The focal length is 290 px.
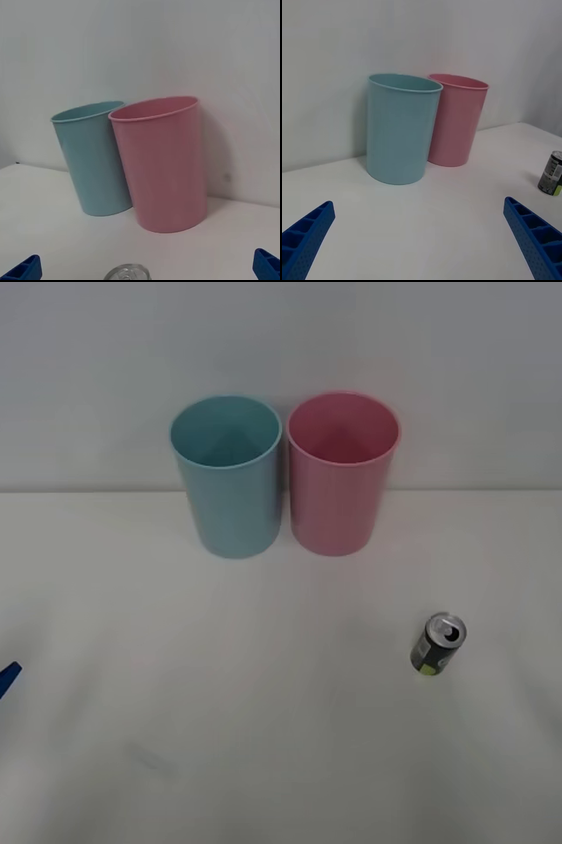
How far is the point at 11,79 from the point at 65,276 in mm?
718

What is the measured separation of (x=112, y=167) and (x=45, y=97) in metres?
0.401

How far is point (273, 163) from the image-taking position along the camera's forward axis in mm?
516

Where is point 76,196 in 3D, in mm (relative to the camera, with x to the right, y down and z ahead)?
(-167, 148, 743)

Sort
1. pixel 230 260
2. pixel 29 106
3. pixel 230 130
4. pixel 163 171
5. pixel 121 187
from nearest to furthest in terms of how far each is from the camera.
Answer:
pixel 230 260
pixel 163 171
pixel 230 130
pixel 121 187
pixel 29 106

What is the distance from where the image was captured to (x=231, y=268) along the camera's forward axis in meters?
0.403

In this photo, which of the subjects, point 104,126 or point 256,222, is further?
point 104,126

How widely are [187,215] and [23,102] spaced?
0.699 meters

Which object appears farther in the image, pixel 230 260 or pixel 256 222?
pixel 256 222

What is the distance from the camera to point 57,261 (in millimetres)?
495

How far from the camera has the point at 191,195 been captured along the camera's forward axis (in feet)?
1.659

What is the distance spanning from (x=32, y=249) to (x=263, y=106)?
0.506m

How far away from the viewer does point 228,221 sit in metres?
0.518

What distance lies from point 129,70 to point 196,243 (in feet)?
1.272

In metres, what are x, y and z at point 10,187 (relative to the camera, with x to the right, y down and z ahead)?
(-0.410, 0.149, 0.901)

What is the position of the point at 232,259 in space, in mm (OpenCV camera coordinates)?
(143, 184, 420)

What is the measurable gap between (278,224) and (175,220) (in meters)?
0.181

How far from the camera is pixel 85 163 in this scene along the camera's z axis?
0.586 meters

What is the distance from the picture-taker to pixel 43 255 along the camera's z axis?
1.707ft

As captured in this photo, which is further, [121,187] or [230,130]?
[121,187]

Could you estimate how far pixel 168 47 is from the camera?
1.872 feet

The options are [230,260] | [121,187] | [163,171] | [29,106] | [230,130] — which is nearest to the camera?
[230,260]

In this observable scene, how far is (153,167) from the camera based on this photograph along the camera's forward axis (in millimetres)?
483
